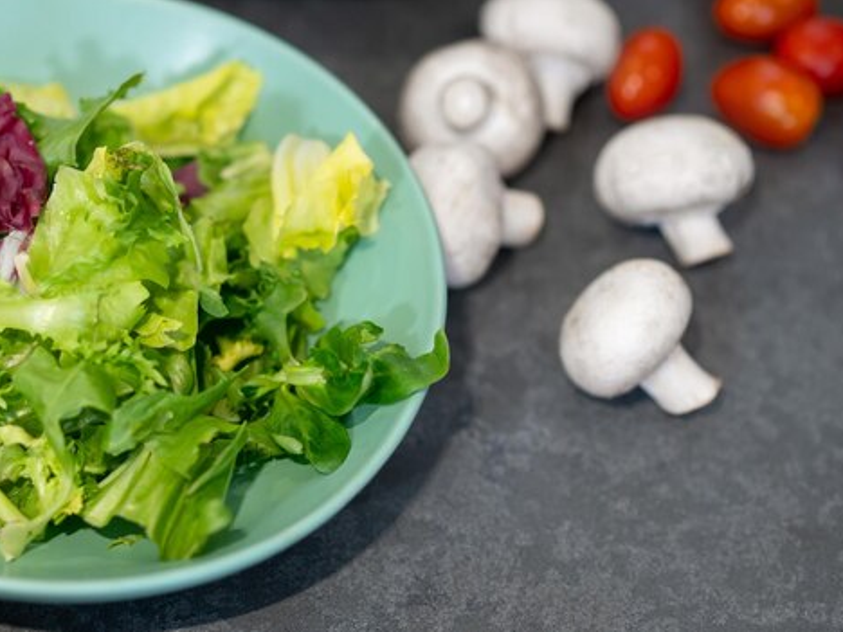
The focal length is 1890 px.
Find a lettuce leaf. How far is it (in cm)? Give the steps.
Position in the image: (105, 261)
Edge pixels: (27, 332), (175, 191)
Span in pixels = √((175 - 27)² + (332 - 191)²) = 204 px
Physical span ≈ 5.2 cm
Depth = focal length × physical span / span in pixels = 1890 × 5.2 / 204 = 48.2 cm
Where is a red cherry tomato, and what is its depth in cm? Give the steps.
Position in the image: (768, 101)
Edge pixels: (716, 74), (815, 125)
Span in pixels = √((815 - 716)² + (125 - 74)²) = 111 px
Physical span ≈ 3.7 cm
Depth = focal length × physical span / span in pixels = 1890 × 3.7 / 111 = 63.0 cm
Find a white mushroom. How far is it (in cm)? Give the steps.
Position in the image: (636, 337)
Edge pixels: (591, 283), (692, 409)
Span in pixels = √((692 - 591)² + (409 - 283)²) = 161 px
Physical span ≈ 4.7 cm
Depth = focal length × physical span / span in pixels = 1890 × 4.7 / 161 = 55.2 cm
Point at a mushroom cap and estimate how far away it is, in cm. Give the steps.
Position in the image: (670, 168)
Edge pixels: (593, 182), (752, 155)
Span in pixels = √((752 - 593)² + (182 - 155)²) = 161 px
Physical span ≈ 5.0 cm
Depth = focal length × physical span / span in pixels = 1890 × 5.0 / 161 = 58.7 cm
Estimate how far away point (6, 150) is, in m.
0.509
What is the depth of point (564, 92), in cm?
63.5
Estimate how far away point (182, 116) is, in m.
0.566
